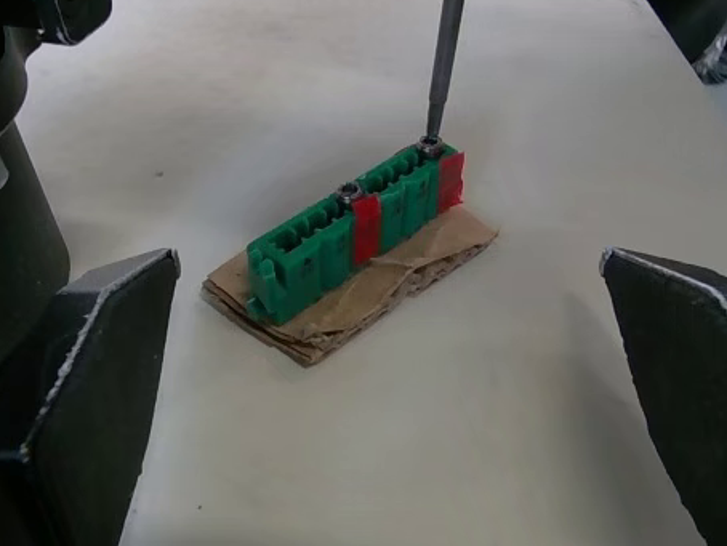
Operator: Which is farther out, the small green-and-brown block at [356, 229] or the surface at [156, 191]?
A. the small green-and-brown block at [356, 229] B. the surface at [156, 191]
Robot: B.
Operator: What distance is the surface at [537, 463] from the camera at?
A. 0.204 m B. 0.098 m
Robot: B.
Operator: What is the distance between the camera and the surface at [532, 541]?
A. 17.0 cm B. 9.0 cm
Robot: B.
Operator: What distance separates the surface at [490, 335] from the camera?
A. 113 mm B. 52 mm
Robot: A.
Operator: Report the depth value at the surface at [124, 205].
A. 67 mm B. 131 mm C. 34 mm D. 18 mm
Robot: B.
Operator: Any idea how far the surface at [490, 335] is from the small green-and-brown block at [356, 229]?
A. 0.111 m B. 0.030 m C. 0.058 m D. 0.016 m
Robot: B.
